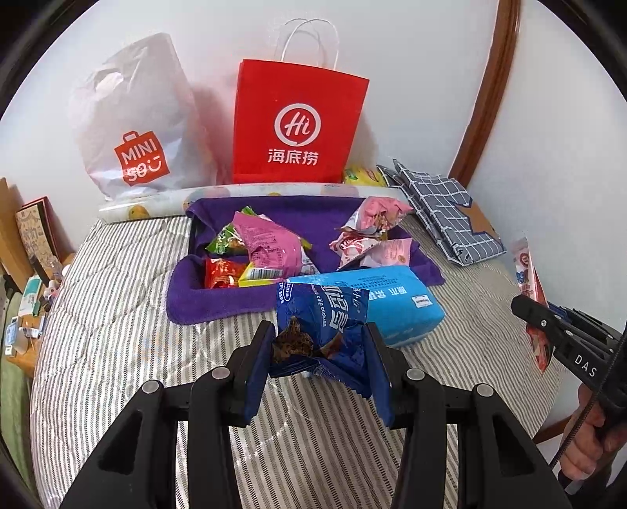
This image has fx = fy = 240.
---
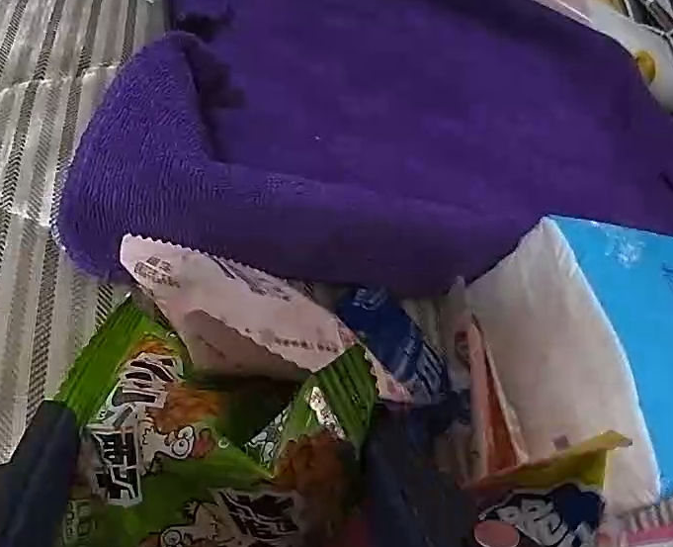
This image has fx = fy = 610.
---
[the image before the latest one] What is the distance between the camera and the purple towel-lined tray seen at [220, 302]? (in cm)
23
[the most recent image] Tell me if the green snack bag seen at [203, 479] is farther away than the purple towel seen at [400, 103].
nope
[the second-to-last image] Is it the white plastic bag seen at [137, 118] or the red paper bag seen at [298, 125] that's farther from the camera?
red paper bag
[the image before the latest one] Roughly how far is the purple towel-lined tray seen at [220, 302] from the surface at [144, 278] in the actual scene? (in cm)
14
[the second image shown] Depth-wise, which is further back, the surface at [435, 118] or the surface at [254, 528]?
surface at [435, 118]
